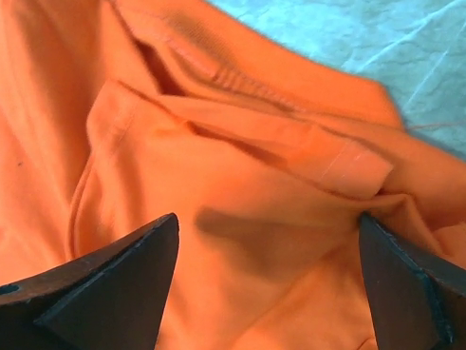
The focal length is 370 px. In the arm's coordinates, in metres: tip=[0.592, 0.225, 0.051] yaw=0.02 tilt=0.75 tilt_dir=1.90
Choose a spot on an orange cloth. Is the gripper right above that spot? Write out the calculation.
Orange cloth: pixel (140, 106)
Where the gripper would land: (272, 218)
Gap right in the picture ≈ -0.062 m
Gap up in the picture ≈ 0.046 m
Picture right, in the arm's axes = (cos(yaw), sin(yaw)) = (cos(0.02), sin(0.02)) = (1.000, 0.020)
Picture up, in the arm's axes = (-sin(yaw), cos(yaw)) = (-0.020, 1.000)
Move = gap right × picture right + gap up × picture up = -0.062 × (1.000, 0.020) + 0.046 × (-0.020, 1.000) = (-0.063, 0.045) m
New position = tip + move = (0.592, 0.225) + (-0.063, 0.045) = (0.529, 0.270) m
Distance to move = √((-0.063)² + 0.045²) = 0.077 m
Lined up (within 0.02 m)? 0.077 ≥ 0.02, so no
